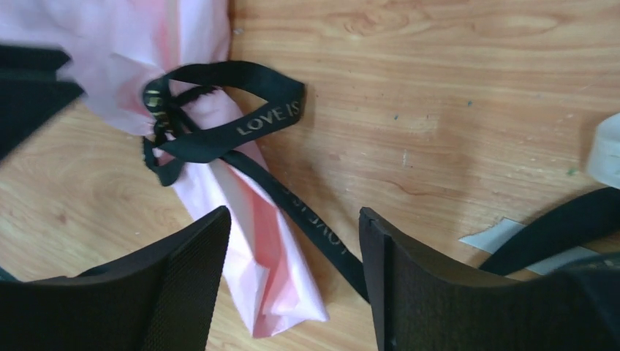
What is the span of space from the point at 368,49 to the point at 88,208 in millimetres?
359

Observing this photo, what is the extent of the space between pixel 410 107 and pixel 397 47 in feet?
0.141

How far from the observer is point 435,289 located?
62 millimetres

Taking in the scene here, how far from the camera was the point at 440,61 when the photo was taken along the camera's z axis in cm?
20.4

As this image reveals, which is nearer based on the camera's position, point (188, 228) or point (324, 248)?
point (188, 228)

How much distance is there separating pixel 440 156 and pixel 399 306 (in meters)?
0.142

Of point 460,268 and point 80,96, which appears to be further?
point 80,96

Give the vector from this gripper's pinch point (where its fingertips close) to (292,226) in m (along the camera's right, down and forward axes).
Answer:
(-0.005, 0.022, 0.098)

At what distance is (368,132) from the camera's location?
0.738 ft

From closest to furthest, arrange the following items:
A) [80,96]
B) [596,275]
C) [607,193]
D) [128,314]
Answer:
[596,275] → [128,314] → [607,193] → [80,96]

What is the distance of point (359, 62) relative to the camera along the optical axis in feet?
0.747

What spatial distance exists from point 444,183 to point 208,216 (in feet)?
0.495

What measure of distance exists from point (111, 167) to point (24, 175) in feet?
0.630

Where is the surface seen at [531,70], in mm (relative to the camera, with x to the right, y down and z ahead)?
(132, -61, 183)

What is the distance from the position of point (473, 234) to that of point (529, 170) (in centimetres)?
5.0

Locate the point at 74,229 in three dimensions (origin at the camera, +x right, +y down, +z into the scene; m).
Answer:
(-0.287, 0.068, 0.383)

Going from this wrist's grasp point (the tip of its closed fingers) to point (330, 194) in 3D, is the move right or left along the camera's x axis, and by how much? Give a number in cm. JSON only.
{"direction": "right", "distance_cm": 2.3}

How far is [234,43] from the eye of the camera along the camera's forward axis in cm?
27.6

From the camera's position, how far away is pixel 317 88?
242 mm

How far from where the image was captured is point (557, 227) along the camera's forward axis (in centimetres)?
17.6

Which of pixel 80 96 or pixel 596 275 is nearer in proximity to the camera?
pixel 596 275

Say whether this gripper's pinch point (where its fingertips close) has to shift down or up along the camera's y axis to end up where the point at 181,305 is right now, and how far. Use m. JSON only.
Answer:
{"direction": "down", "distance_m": 0.019}

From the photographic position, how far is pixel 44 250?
0.411 m

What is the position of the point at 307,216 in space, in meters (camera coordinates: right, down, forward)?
(0.000, 0.030, 0.220)

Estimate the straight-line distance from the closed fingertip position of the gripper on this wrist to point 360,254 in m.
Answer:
0.099

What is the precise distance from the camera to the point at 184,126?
25.6cm

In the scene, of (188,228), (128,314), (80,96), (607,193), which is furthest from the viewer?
(80,96)
